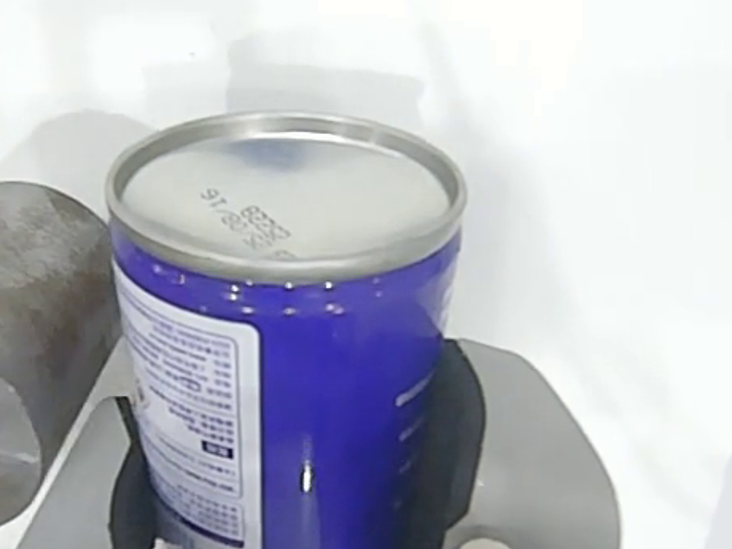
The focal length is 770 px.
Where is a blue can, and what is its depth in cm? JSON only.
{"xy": [284, 256], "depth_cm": 8.4}
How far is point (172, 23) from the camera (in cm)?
11.7
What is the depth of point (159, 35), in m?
0.12
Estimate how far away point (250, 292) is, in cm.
8.4
